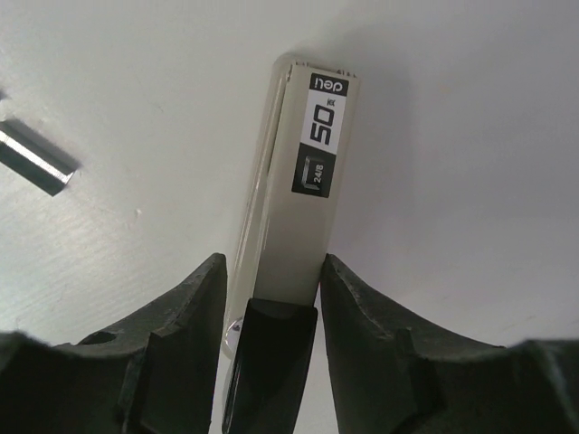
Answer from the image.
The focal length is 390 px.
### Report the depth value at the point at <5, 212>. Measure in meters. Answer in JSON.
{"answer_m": 0.17}

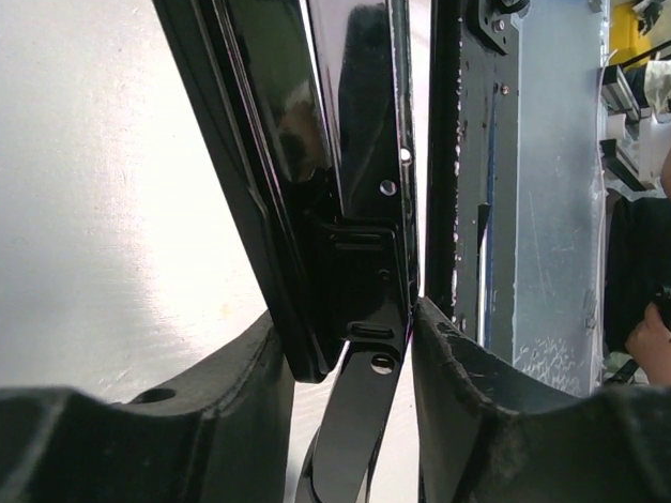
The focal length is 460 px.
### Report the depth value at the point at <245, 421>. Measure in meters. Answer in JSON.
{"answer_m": 0.07}

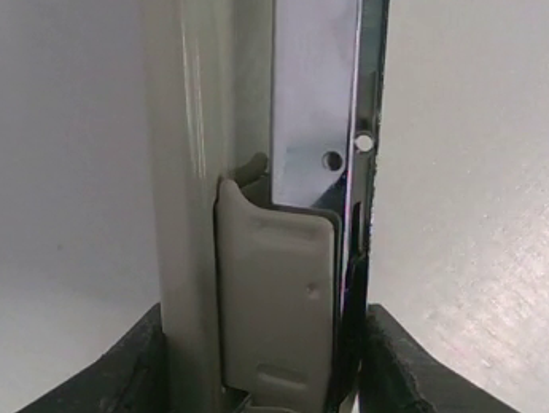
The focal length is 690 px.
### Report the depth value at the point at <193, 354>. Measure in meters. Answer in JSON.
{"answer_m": 0.12}

